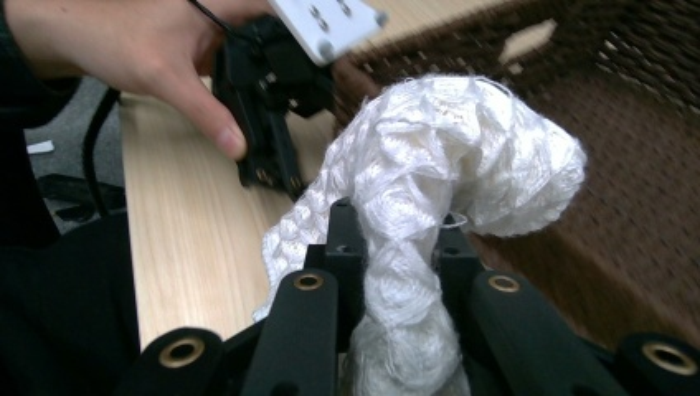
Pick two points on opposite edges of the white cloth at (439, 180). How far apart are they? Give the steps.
Physical span ≈ 7.2 cm
Edges: (350, 346), (492, 83)
Span in the image = √((492 − 350)² + (346 − 83)²) = 299 px
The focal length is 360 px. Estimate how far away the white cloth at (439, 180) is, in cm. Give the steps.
Depth = focal length × physical span ÷ span in the image = 360 × 7.2 ÷ 299 = 8.7 cm
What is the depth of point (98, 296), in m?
0.26
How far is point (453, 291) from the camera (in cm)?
7.8
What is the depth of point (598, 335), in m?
0.12
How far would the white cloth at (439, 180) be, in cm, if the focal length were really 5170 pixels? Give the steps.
Depth = focal length × physical span ÷ span in the image = 5170 × 7.2 ÷ 299 = 124.5 cm
